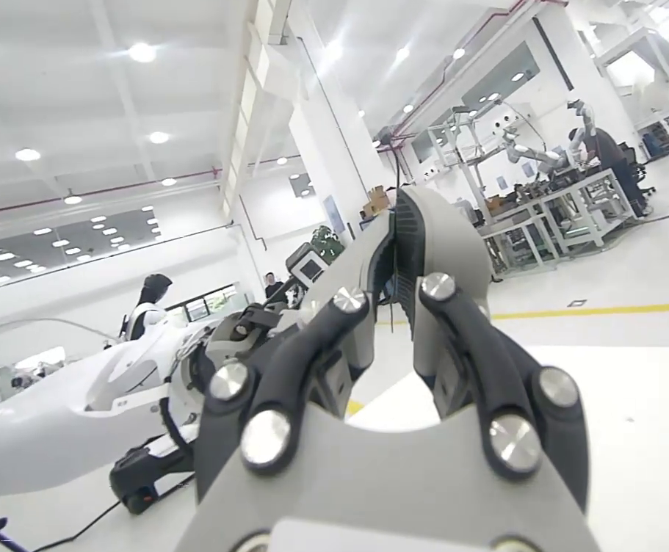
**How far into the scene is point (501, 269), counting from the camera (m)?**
4.16

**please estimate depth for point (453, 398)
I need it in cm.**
8

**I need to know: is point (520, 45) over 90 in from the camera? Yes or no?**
yes

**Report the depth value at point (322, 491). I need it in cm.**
6

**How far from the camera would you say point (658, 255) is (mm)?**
2347

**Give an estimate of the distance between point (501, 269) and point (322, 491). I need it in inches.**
184

